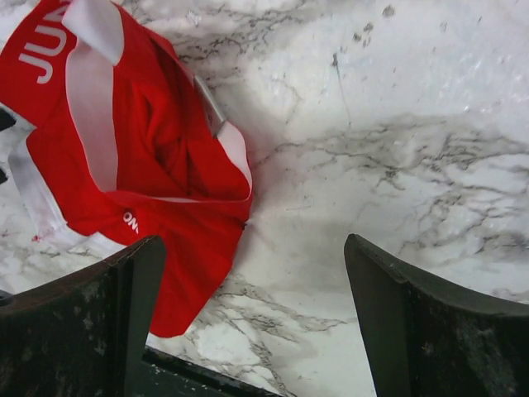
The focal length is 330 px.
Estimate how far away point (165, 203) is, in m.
0.207
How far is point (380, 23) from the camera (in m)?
0.173
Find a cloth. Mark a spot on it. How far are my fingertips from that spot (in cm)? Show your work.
Where the fingertips would meet: pixel (254, 243), depth ~ 14.9 cm
Cloth: pixel (121, 165), depth ~ 20.6 cm
Forward = object depth - fingertip depth = 20.6 - 14.9 = 5.7 cm
Right of the fingertips ~ -8.7 cm
Down from the fingertips ~ -4.2 cm
Straight-line distance = sqrt(forward**2 + right**2 + down**2) = sqrt(5.7**2 + (-8.7)**2 + (-4.2)**2) = 11.2 cm
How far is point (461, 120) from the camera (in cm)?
16.9
